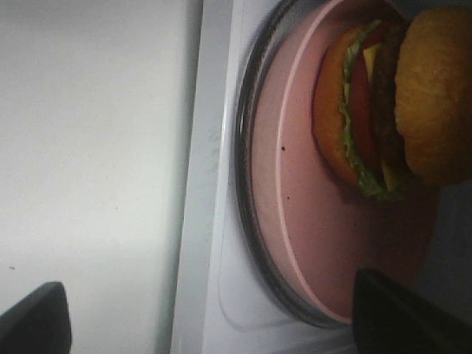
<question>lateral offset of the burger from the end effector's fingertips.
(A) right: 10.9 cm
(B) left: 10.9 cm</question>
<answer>A</answer>
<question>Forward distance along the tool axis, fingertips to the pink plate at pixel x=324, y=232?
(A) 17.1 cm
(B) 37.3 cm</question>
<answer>A</answer>
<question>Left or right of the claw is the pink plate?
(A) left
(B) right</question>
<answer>B</answer>
